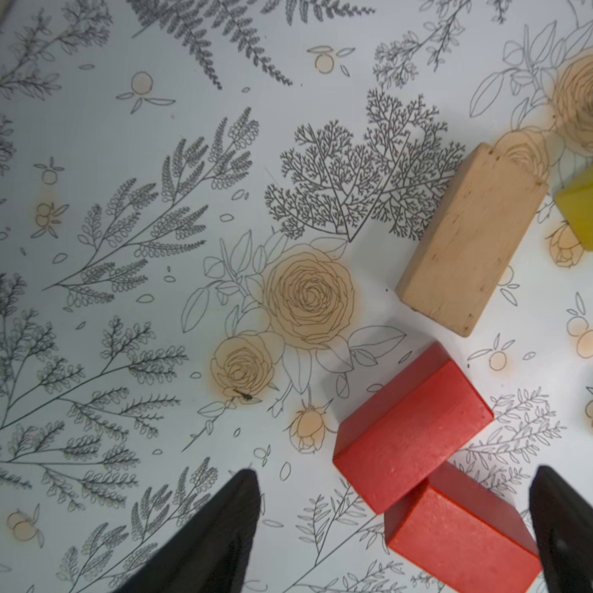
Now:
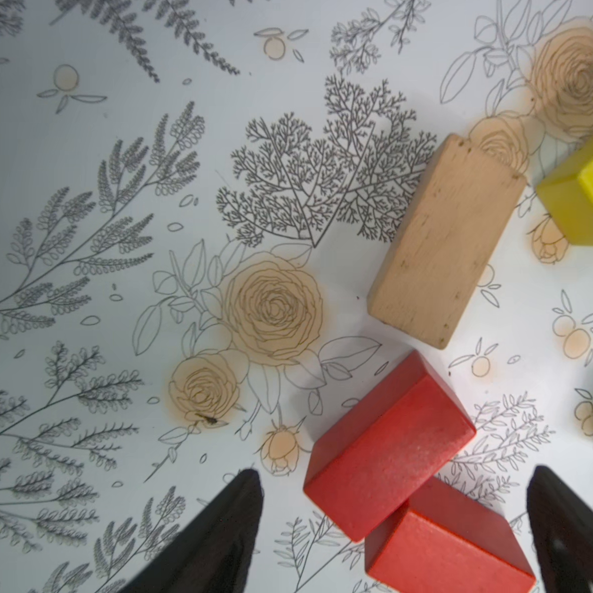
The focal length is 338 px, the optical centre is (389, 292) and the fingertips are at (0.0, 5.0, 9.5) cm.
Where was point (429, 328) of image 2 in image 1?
[455, 317]
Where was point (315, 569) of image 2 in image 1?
[334, 546]
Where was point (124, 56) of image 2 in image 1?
[193, 65]
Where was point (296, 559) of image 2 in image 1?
[317, 535]
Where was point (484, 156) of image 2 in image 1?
[511, 164]
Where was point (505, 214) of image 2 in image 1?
[528, 217]
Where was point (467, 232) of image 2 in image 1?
[493, 231]
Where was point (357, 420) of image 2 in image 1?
[383, 401]
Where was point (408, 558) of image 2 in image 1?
[427, 532]
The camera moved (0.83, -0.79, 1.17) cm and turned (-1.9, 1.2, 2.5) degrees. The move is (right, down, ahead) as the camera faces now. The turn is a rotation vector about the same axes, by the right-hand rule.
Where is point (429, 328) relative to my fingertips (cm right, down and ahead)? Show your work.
Match in image 1: (455, 317)
Lens distortion: small
Without the rotation = (455, 317) rotated by (1.9, -1.2, -2.5) degrees = (448, 303)
Parallax in y = 303 − 328 = -25 px
Pixels from centre = 303 − 292 = 11 px
Depth = (focal length × move down − pixels from centre × move ahead) / parallax = (338 × (-0.79) − 11 × 1.17) / (-25) = (-267.02 − 12.87) / (-25) = -279.89 / (-25) = 11.2 cm
Right of the camera = (x − centre x) × depth / focal length = (429 − 389) × 11.2 / 338 = 1.3 cm
Down from the camera = (y − centre y) × depth / focal length = (328 − 292) × 11.2 / 338 = 1.2 cm
From the fingertips = (right, down, depth) − fingertips = (1.3, 1.2, 11.2) − (0.0, 5.0, 9.5) = (1.3, -3.8, 1.7) cm
Is that point where the fingertips would close? no
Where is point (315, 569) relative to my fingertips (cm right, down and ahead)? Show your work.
Match in image 1: (334, 546)
Lens distortion: small
Without the rotation = (334, 546) rotated by (1.9, -1.2, -2.5) degrees = (339, 532)
Parallax in y = 532 − 569 = -37 px
Pixels from centre = 532 − 292 = 240 px
Depth = (focal length × move down − pixels from centre × move ahead) / parallax = (338 × (-0.79) − 240 × 1.17) / (-37) = (-267.02 − 280.8) / (-37) = -547.82 / (-37) = 14.8 cm
Right of the camera ≈ -3.3 cm
Down from the camera ≈ 11.4 cm
From the fingertips = (right, down, depth) − fingertips = (-3.3, 11.4, 14.8) − (0.0, 5.0, 9.5) = (-3.3, 6.4, 5.3) cm
Is that point where the fingertips would close? no
